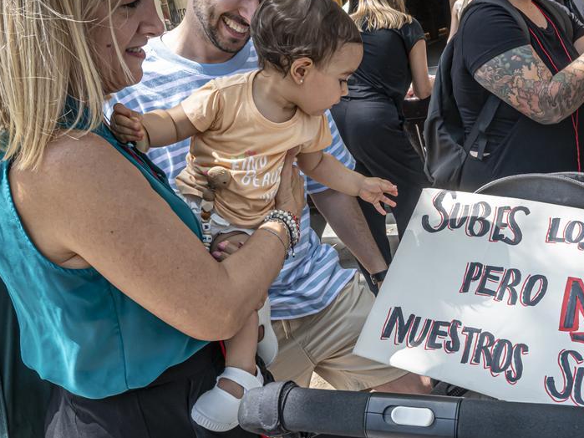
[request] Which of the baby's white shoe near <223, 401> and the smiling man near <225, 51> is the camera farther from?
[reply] Of the baby's white shoe near <223, 401> and the smiling man near <225, 51>, the one sitting further away is the smiling man.
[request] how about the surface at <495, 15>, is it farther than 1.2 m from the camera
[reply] Yes
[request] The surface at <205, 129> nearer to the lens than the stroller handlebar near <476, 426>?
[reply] No
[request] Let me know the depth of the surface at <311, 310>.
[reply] Relative to the camera, the surface at <311, 310> sits at a depth of 1.75 m.
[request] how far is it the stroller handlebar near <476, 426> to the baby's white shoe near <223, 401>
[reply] distance from the stroller handlebar near <476, 426> to the baby's white shoe near <223, 401> is roughly 0.51 m
